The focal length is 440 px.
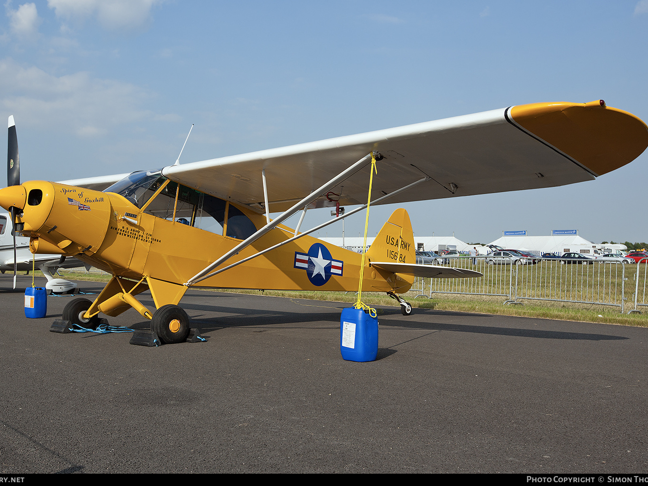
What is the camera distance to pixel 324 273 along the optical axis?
9.24m

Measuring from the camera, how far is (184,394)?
12.1ft

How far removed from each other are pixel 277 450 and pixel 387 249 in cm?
861

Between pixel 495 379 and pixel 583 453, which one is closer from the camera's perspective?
pixel 583 453

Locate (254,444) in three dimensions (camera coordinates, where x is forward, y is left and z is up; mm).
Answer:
(2638, 421, -1209)

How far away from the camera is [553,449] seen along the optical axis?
267 cm

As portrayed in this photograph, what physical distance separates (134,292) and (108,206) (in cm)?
163

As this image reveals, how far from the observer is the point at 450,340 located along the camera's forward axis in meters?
7.03

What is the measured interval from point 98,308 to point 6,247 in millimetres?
10326

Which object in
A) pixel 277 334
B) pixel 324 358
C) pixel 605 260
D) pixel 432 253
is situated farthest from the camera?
pixel 432 253

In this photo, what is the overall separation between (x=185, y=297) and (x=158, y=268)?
894 cm

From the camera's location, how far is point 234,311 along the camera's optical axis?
11.0m

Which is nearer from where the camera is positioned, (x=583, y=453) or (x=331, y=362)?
(x=583, y=453)

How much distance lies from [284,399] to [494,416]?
1.63 m

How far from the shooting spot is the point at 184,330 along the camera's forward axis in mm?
6181

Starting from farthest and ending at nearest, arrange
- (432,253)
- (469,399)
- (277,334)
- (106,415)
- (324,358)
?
(432,253), (277,334), (324,358), (469,399), (106,415)

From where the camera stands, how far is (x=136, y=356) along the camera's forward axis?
5.23m

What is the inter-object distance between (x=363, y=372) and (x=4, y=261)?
1477 centimetres

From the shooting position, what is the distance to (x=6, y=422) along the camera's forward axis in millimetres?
2890

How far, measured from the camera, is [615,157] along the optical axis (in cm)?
501

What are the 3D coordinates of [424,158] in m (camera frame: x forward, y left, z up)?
(6.12, -1.39, 1.17)

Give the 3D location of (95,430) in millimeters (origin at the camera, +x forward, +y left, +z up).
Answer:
(2789, 1465, -1201)

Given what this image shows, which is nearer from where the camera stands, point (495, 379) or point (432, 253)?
point (495, 379)
